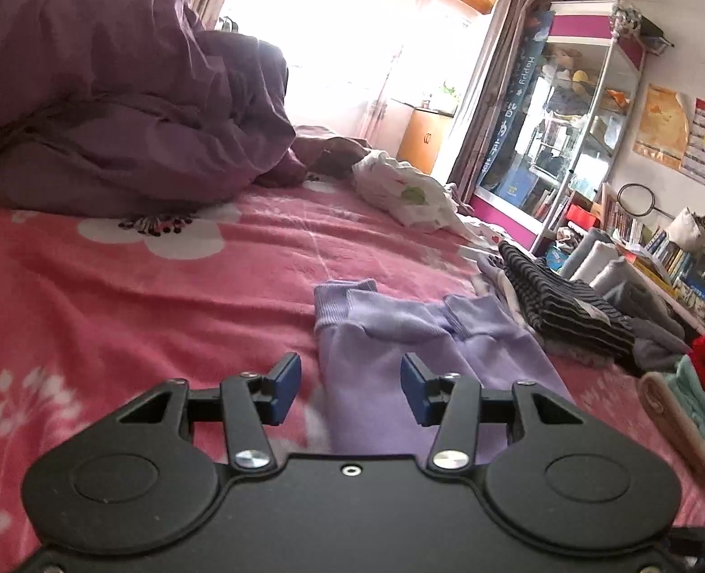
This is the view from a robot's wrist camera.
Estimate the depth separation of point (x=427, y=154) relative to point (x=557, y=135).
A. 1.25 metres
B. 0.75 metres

A

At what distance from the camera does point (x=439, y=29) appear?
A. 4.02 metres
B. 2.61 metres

B

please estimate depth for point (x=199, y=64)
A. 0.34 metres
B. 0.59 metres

A

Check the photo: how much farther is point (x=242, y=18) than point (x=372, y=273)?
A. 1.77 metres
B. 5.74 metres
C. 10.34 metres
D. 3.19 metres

A

